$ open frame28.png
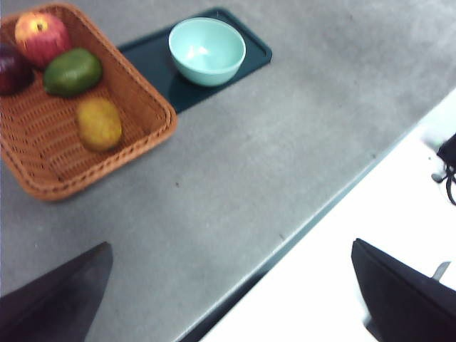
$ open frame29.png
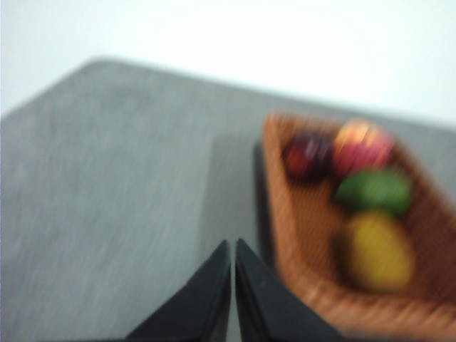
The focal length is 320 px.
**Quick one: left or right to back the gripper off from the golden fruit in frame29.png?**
Left

